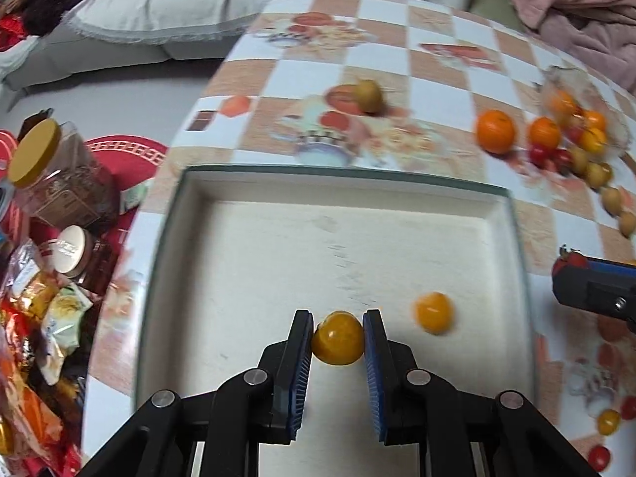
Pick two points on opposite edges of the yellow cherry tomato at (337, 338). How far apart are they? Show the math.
Real size ≈ 2.1 cm
Edge pixels: (337, 311), (337, 365)
Size in pixels = 365 - 311 = 54 px
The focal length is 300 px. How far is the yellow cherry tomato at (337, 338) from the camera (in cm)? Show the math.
Depth = focal length × real size / size in pixels = 300 × 2.1 / 54 = 11.7 cm
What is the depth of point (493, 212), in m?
0.196
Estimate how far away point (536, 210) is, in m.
0.214
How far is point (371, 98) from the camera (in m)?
0.226
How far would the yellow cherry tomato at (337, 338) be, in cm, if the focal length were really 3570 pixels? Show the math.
Depth = focal length × real size / size in pixels = 3570 × 2.1 / 54 = 138.8 cm
